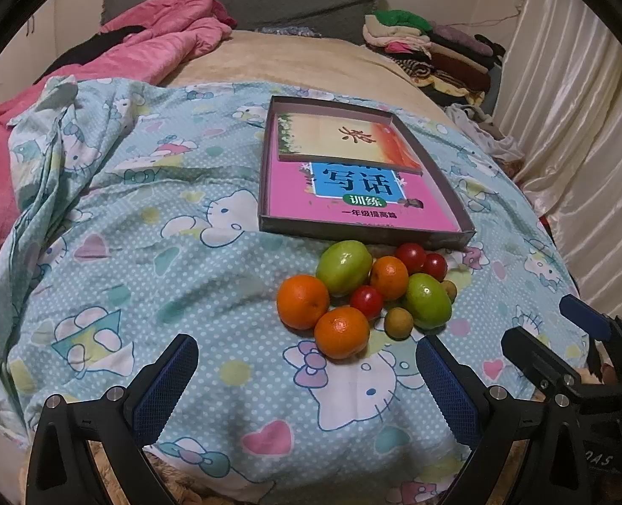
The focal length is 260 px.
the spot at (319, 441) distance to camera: 142 mm
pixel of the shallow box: (357, 232)
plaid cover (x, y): plaid cover not visible
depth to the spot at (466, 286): 245 mm
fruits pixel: (357, 293)
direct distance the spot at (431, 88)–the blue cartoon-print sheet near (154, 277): 1751 mm
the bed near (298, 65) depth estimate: 668 mm
